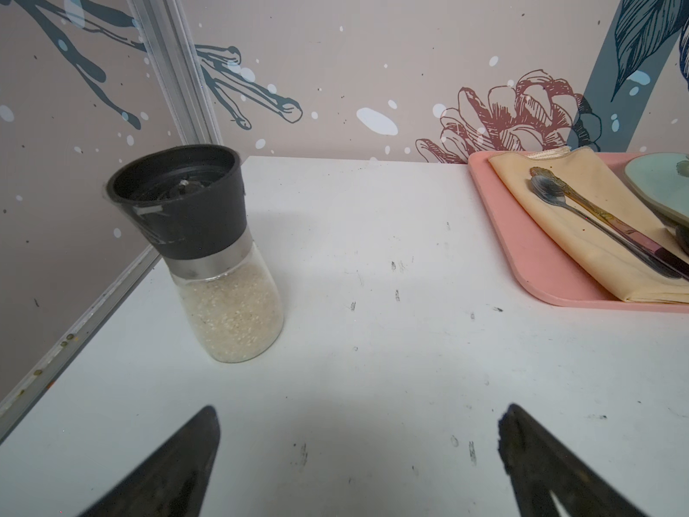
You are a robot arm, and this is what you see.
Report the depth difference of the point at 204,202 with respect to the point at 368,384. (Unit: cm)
-5.8
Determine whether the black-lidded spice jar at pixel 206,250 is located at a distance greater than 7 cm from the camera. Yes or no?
yes
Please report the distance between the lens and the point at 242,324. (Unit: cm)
19.7
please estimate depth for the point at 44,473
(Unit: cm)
17.7
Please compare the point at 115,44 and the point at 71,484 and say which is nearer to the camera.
point at 71,484
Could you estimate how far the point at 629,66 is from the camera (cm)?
34.9
